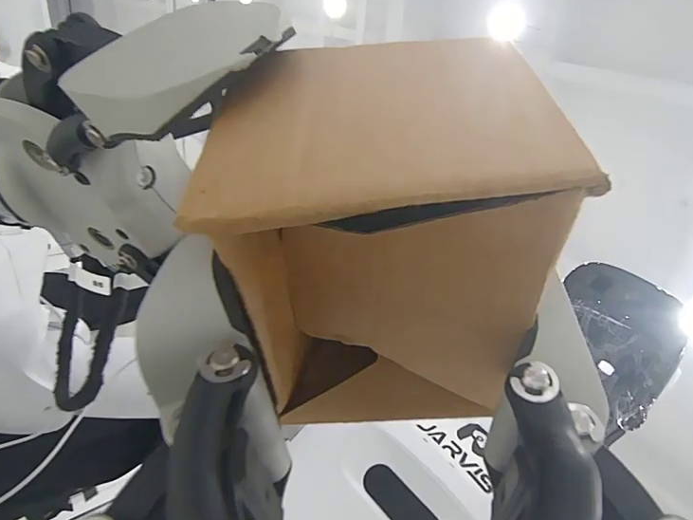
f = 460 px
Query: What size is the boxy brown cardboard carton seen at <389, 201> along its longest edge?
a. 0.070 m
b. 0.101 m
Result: b
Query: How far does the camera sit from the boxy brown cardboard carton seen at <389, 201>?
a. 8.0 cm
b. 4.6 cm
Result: a
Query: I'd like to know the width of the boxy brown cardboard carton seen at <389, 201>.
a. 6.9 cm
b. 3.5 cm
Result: a
